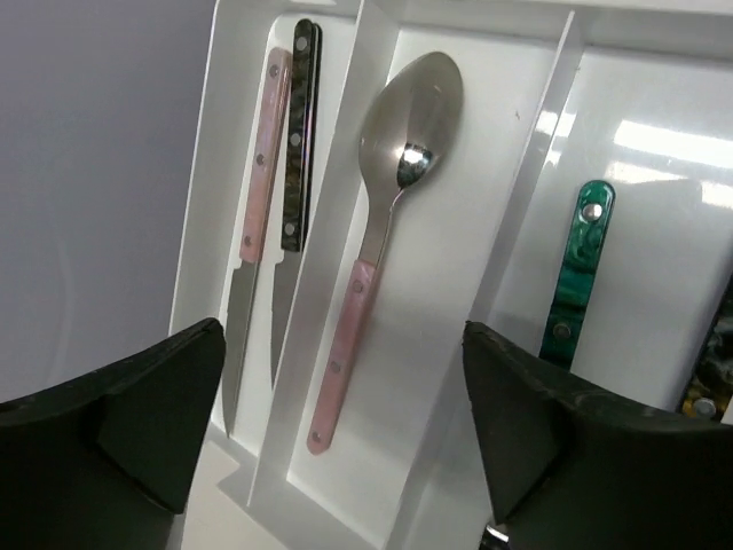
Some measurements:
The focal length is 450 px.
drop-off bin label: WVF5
Input: Under 10 cm from the camera, the point at (684, 217)? Answer in JSON.
Output: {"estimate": false}
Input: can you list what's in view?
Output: white divided tray, two knives, a spoon, green and dark handles, gripper fingers
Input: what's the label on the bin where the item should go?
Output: WVF5
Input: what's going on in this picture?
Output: a dark two-fingered gripper is held over a white divided tray with knives, a spoon and other colorful-handled cutlery in it.
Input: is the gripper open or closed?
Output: open
